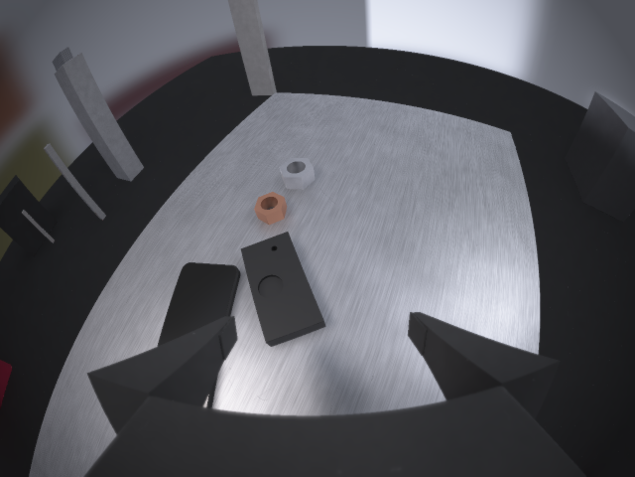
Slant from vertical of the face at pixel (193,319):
90 deg
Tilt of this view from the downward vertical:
36 deg
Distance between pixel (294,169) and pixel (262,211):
3 inches
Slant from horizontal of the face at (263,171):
0 deg
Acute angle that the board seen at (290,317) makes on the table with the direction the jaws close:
70 deg
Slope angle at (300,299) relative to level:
0 deg
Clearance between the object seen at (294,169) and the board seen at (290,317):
3 inches
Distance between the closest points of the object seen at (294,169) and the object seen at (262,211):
1 inch
